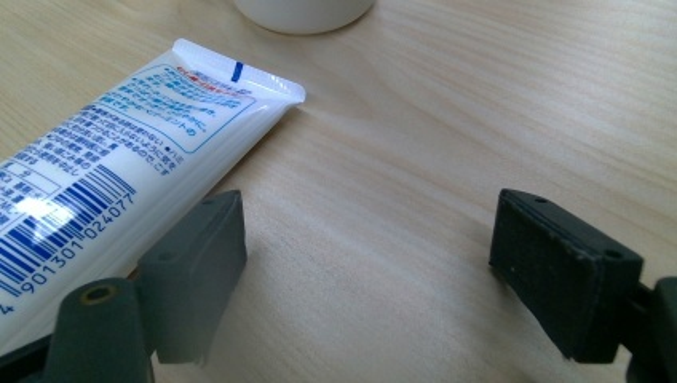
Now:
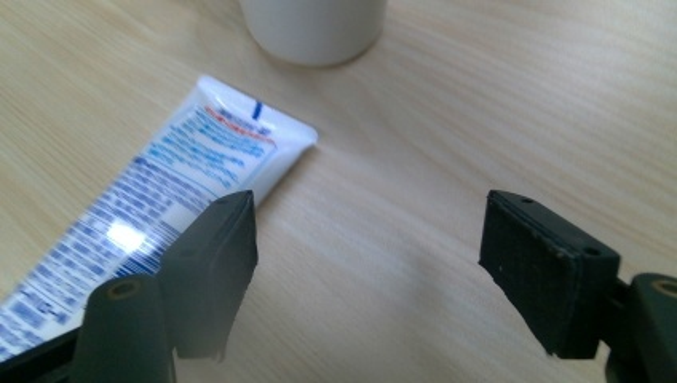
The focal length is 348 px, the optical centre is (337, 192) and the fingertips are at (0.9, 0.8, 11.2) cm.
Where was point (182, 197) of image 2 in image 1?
[132, 141]
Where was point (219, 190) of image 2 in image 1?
[180, 138]
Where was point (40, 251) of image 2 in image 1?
out of view
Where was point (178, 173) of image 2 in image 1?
[131, 118]
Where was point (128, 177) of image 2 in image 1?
[68, 122]
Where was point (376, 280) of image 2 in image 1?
[375, 252]
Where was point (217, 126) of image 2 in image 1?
[189, 84]
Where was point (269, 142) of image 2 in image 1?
[248, 98]
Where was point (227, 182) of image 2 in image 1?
[192, 130]
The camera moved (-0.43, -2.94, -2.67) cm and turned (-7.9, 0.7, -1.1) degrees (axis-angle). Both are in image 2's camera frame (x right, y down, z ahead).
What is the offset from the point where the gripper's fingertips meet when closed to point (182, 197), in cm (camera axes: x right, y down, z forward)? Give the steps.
Match in image 1: (132, 141)
Lens distortion: small
Corrected for the turn = (132, 141) rotated by (7.9, -0.7, 1.1) degrees = (121, 86)
Disparity in y = 86 - 197 = -111 px
Pixels from centre = 86 - 192 = -106 px
Depth = (focal length * move down - pixels from centre * move ahead) / disparity = (348 * (-2.94) - (-106) * (-2.67)) / (-111) = (-1023.12 - 283.02) / (-111) = -1306.14 / (-111) = 11.8 cm
Right of the camera = (x - centre x) * depth / focal length = (182 - 337) * 11.8 / 348 = -5.3 cm
Down from the camera = (y - centre y) * depth / focal length = (197 - 192) * 11.8 / 348 = 0.2 cm
Offset = (right, down, depth) - fingertips = (-5.3, 0.2, 11.8) - (0.9, 0.8, 11.2) = (-6.2, -0.6, 0.6) cm
Between the fingers? no
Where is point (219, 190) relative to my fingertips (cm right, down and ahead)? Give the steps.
Match in image 1: (180, 138)
Lens distortion: small
Corrected for the turn = (180, 138) rotated by (7.9, -0.7, 1.1) degrees = (171, 84)
Disparity in y = 84 - 190 = -106 px
Pixels from centre = 84 - 192 = -108 px
Depth = (focal length * move down - pixels from centre * move ahead) / disparity = (348 * (-2.94) - (-108) * (-2.67)) / (-106) = (-1023.12 - 288.36) / (-106) = -1311.48 / (-106) = 12.4 cm
Right of the camera = (x - centre x) * depth / focal length = (219 - 337) * 12.4 / 348 = -4.2 cm
Down from the camera = (y - centre y) * depth / focal length = (190 - 192) * 12.4 / 348 = -0.1 cm
Offset = (right, down, depth) - fingertips = (-4.2, -0.1, 12.4) - (0.9, 0.8, 11.2) = (-5.1, -0.9, 1.2) cm
Between the fingers? no
